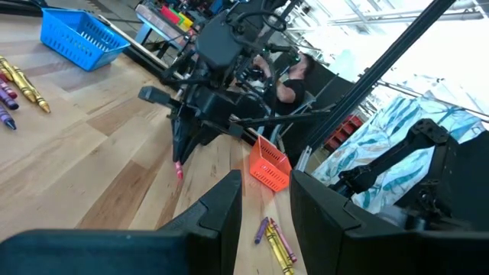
Question: If the robot picked up the red crayon at 4,86, would it need to carry it left or right to reach the yellow crayon at 269,233?
Answer: right

Question: Seen from the camera, does the yellow crayon at 269,233 have to move closer or farther to get over to the red crayon at 4,86?
Answer: closer

Question: Image-space vertical direction needed to move the yellow crayon at 269,233 onto the red crayon at 4,86: up or down?
Answer: up

